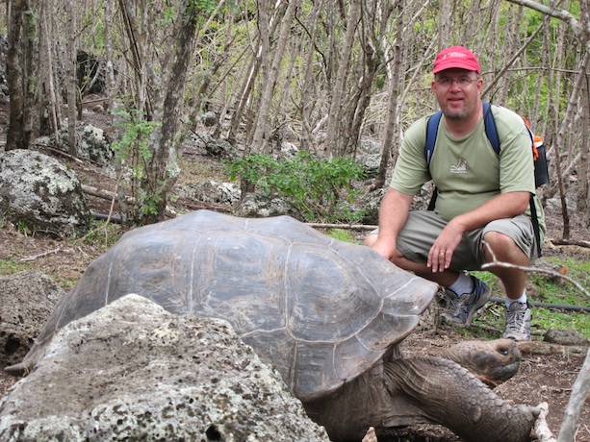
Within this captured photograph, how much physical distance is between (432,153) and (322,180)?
4.23 m

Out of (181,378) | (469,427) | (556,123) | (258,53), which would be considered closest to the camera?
(181,378)

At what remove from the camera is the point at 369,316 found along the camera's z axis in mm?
2787

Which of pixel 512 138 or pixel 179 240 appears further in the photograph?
pixel 512 138

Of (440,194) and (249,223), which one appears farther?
(440,194)

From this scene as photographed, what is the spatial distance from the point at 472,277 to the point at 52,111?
23.5 feet

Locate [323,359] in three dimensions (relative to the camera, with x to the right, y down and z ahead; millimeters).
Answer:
(108, 521, 2611)

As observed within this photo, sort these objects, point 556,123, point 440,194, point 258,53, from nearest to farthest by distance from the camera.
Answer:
point 440,194, point 556,123, point 258,53

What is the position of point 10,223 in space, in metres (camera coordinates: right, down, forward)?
(-2.37, 0.02, 5.81)

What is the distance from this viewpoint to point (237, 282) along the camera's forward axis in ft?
8.84

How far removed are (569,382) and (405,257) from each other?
1.15 metres

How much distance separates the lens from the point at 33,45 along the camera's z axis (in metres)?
8.04

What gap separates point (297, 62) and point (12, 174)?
15811 millimetres

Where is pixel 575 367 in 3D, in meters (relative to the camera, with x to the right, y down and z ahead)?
(1.59, 0.83, 3.96)

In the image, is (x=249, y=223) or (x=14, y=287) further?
(x=14, y=287)

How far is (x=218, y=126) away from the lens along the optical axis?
1605cm

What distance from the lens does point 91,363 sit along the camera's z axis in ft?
5.97

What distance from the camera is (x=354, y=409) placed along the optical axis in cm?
278

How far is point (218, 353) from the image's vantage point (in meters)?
1.90

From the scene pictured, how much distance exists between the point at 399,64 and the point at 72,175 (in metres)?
4.61

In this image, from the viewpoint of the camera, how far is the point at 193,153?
1522 cm

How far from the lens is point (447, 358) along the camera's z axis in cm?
299

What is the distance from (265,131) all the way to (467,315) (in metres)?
5.07
